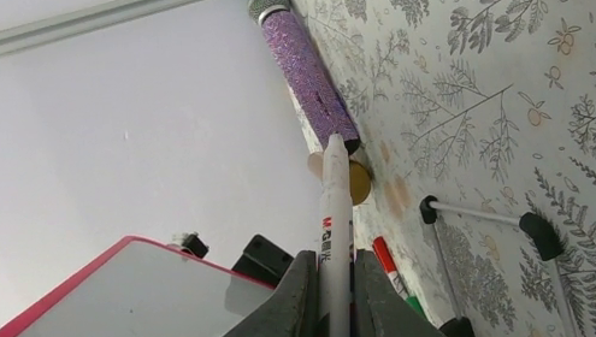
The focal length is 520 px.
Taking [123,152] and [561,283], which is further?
[123,152]

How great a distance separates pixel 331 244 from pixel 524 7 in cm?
14.0

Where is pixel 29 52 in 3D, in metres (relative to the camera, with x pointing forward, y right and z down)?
(0.878, -0.428, -0.185)

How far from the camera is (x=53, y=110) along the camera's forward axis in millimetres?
884

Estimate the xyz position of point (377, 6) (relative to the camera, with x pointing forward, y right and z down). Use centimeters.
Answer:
(36.1, 5.5, -11.2)

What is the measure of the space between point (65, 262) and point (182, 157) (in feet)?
0.851

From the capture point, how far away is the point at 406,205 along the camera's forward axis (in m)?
0.442

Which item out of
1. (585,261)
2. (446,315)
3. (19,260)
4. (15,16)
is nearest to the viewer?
(585,261)

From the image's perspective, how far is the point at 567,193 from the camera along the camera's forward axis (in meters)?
0.216

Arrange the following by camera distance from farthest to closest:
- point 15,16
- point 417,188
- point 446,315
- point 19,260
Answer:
point 19,260 → point 15,16 → point 446,315 → point 417,188

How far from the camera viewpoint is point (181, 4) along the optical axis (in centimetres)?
90.5

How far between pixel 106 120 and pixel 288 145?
306mm

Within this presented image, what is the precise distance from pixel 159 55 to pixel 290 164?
0.288 metres

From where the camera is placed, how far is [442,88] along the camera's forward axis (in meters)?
0.303

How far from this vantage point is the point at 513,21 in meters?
0.216

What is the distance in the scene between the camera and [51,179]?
34.85 inches

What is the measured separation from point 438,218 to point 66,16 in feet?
2.376

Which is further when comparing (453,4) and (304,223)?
(304,223)

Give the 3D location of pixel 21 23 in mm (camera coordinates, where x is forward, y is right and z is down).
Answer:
(840, -422, -221)

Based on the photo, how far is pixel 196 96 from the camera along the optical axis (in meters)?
0.918

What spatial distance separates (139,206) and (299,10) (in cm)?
48.0

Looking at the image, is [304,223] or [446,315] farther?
[304,223]

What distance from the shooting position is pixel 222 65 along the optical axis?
0.924 m
